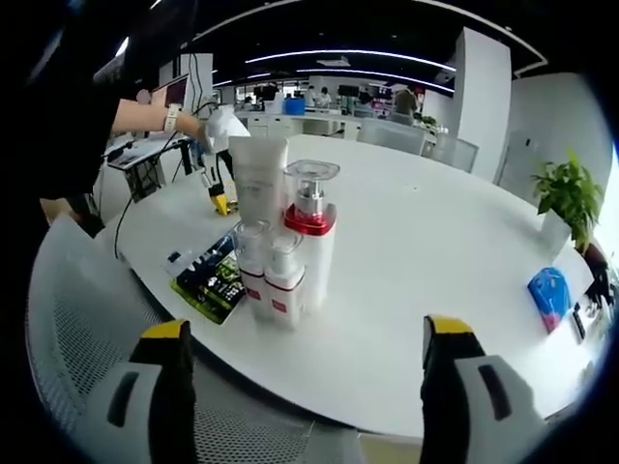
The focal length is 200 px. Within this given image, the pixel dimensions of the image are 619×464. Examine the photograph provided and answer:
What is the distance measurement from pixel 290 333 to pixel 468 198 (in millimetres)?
686

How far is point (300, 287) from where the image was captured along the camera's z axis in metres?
0.171

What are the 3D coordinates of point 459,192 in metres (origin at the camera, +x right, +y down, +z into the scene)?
(0.530, -0.134, 0.555)

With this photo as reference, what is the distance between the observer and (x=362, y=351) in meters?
0.184

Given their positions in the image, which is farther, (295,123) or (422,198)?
(295,123)

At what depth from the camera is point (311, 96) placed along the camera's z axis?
4.715 m

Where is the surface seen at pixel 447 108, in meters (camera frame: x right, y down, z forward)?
(3.477, -3.052, 3.478)

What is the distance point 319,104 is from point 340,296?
5.659 meters

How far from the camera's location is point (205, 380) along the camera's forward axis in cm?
15.8

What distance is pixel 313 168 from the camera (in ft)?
0.487

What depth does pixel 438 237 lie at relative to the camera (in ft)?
1.140

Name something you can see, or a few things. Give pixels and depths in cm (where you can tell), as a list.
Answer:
- grey mesh chair [87, 338]
- white tube [259, 179]: 15.6 cm
- red band [311, 227]
- sachet [215, 278]: 25.6 cm
- potted plant [566, 193]

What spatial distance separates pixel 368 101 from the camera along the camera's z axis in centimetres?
398.3

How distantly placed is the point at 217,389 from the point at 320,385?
111mm

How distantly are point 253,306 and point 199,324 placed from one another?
0.253ft

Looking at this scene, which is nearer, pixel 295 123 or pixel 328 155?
pixel 328 155

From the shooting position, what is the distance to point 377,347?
7.33 inches

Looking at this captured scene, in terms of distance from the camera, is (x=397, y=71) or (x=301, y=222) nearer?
(x=301, y=222)
